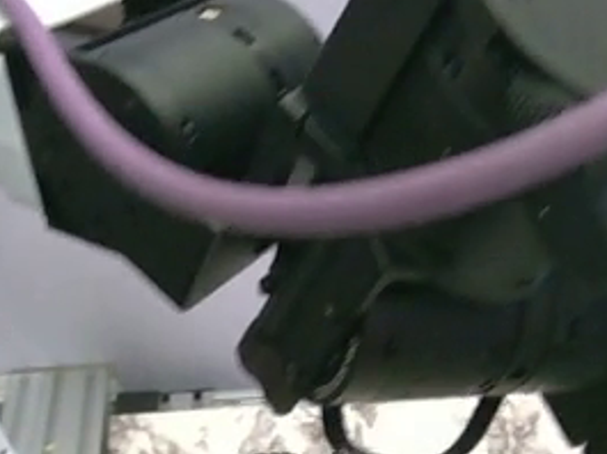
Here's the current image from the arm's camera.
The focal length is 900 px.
Work out how far point [35, 397] is from the camera's viewpoint.
(A) 1.311 metres
(B) 0.817 metres

B

From this vantage point, how far off is point [108, 423]?
(A) 0.789 metres
(B) 0.371 metres
(C) 1.678 metres

A

Report the depth value at point [79, 363].
(A) 1.375 metres
(B) 0.852 metres

B

What's the distance from my viewpoint to point [404, 53]?
(A) 0.088 metres
(B) 0.184 metres
(C) 0.042 metres

B

I wonder if point [104, 49] is further away from the camera than point [418, 450].
(A) Yes
(B) No

B

From this vantage point, how far off is point [259, 154]?
(A) 0.221 metres
(B) 0.343 metres

A

